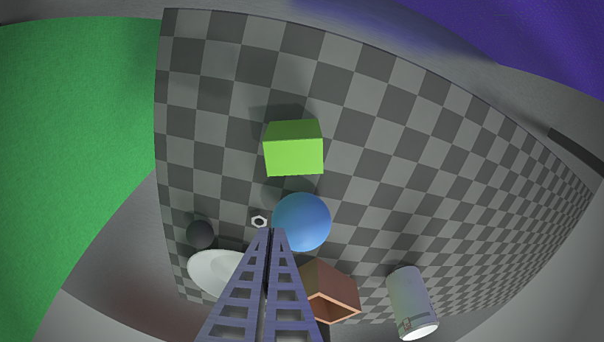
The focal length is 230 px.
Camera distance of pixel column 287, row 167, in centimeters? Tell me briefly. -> Depth: 20 centimetres.
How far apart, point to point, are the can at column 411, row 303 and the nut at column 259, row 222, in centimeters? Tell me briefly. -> I get 26 centimetres.
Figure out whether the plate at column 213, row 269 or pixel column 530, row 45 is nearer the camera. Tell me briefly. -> Looks like the plate at column 213, row 269.
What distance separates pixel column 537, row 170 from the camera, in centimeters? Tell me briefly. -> Estimated at 27 centimetres.
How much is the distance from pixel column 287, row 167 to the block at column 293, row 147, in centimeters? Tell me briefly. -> Just about 2 centimetres.
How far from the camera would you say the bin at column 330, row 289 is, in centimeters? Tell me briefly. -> About 30 centimetres.
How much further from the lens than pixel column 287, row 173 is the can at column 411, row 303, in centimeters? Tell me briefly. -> About 9 centimetres further away.
